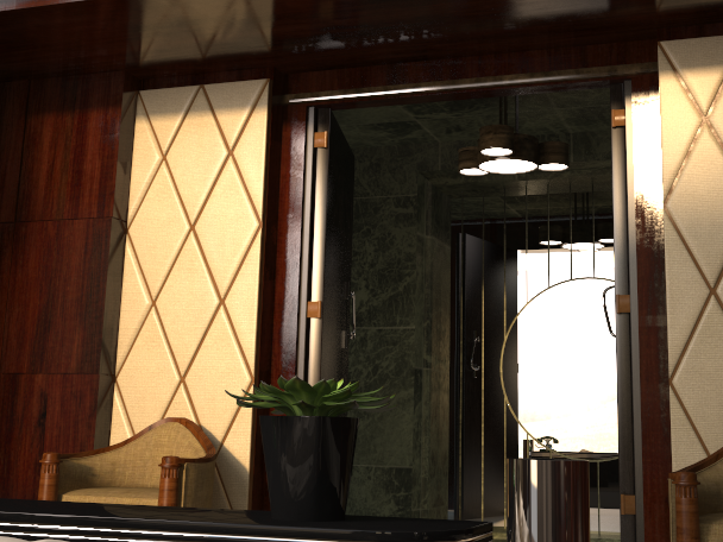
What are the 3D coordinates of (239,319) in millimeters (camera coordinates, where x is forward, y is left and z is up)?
(4021, 459, -179)

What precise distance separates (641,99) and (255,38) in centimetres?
143

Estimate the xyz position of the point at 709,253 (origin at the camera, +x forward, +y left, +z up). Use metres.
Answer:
(3.44, -1.15, 0.06)

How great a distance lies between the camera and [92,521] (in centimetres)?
155

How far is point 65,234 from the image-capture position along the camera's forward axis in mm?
4240

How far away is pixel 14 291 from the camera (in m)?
4.29

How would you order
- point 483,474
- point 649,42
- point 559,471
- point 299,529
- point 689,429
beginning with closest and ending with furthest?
point 559,471
point 299,529
point 689,429
point 649,42
point 483,474

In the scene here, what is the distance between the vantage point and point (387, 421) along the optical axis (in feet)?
17.8

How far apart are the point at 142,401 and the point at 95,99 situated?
48.6 inches

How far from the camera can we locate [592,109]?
4.91m

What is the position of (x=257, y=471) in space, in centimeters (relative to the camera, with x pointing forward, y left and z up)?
(397, 38, -74)

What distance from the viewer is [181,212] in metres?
4.18

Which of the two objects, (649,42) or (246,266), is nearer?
(649,42)

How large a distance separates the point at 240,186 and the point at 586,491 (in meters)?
3.03

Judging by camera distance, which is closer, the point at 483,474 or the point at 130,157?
the point at 130,157

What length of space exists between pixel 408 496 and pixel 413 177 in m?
1.63

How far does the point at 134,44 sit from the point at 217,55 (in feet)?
1.02

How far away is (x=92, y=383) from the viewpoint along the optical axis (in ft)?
13.4

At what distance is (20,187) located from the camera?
4364 mm

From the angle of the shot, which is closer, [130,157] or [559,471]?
[559,471]

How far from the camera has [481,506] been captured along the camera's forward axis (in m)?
5.51

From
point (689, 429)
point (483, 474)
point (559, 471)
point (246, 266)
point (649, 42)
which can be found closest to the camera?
point (559, 471)

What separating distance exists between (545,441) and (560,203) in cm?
125
